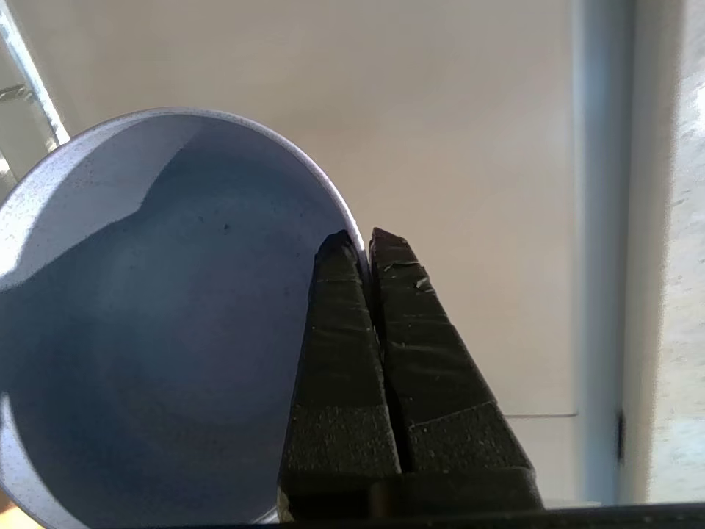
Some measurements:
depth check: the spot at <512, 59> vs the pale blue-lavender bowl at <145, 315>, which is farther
The spot at <512, 59>.
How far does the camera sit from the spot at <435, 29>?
207 mm.
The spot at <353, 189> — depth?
248 mm.
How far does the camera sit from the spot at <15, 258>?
142 mm.
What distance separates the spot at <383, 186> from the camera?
245 mm.
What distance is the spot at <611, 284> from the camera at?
253 mm.
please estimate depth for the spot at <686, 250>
225 mm.
